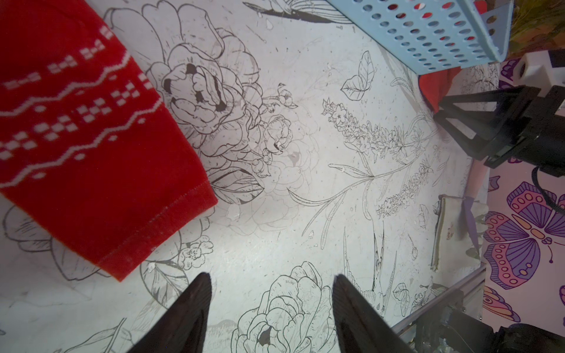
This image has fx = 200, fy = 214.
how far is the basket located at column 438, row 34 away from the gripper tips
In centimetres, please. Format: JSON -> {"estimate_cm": 27.4}
